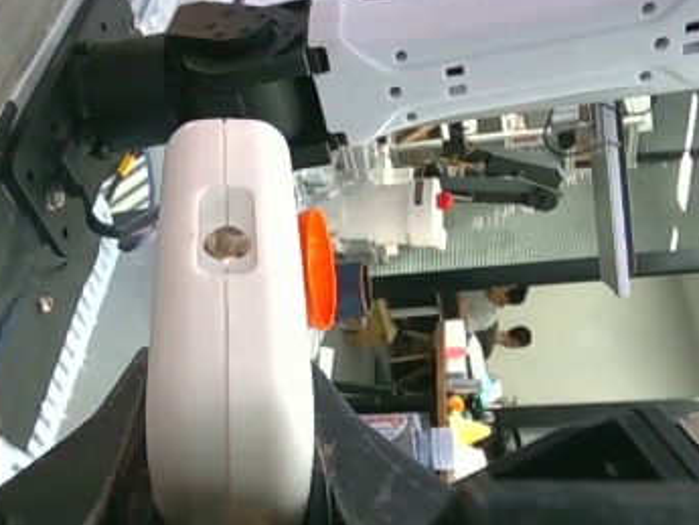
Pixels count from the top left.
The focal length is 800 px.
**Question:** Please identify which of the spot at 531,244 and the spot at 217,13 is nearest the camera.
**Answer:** the spot at 217,13

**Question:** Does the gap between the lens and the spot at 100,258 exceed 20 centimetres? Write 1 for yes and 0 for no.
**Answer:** 1

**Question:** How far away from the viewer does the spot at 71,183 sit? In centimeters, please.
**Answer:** 42.1 centimetres

